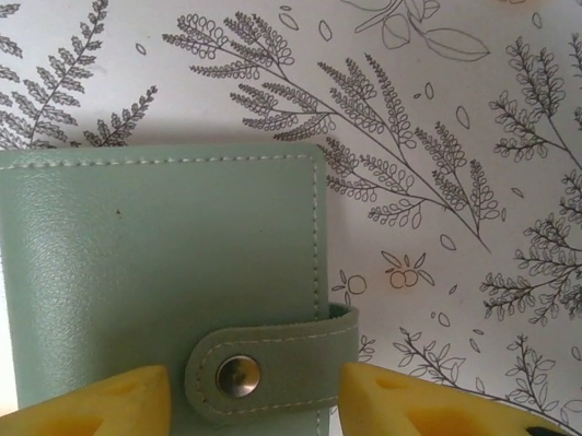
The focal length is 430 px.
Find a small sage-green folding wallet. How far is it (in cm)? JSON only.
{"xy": [175, 257], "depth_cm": 9.6}
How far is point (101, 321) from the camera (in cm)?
9.3
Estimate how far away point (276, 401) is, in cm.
9.9
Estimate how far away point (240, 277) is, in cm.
9.9
